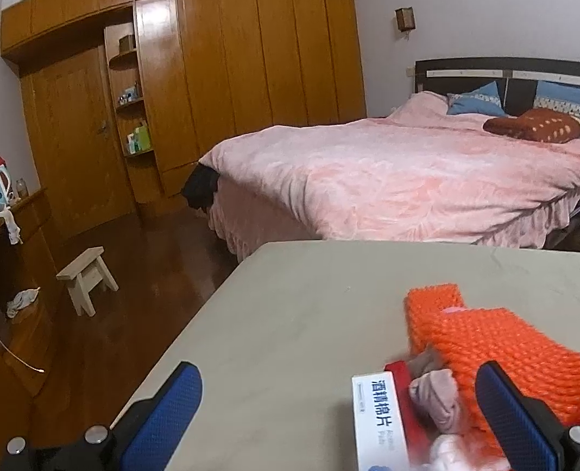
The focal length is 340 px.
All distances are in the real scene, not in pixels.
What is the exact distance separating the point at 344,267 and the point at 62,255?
6.713 feet

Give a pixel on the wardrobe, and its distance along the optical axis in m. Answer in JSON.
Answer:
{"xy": [228, 53], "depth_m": 2.804}

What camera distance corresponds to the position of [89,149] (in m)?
2.94

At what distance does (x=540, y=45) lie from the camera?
61.93 inches

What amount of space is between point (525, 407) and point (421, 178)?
0.77 metres

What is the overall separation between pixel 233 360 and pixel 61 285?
1.84 metres

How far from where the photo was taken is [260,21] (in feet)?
9.23

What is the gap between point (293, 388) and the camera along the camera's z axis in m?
0.29

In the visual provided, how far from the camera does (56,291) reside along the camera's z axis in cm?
152.0

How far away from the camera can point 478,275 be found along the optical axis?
0.40 m

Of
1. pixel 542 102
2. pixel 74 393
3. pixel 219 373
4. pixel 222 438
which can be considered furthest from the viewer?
pixel 542 102

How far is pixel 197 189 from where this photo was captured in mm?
1794

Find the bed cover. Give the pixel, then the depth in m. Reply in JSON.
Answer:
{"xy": [391, 178], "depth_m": 0.761}

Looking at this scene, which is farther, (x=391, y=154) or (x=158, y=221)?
(x=158, y=221)

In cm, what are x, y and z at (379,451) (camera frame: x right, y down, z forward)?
(5.0, 12.8, 16.3)

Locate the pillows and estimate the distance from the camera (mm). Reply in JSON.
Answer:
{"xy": [478, 99], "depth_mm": 2009}

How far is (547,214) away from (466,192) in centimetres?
46.5

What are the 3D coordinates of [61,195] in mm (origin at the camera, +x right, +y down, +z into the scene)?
(-2424, -494, 2905)

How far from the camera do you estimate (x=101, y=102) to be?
9.362 feet

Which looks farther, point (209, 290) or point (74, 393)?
point (209, 290)
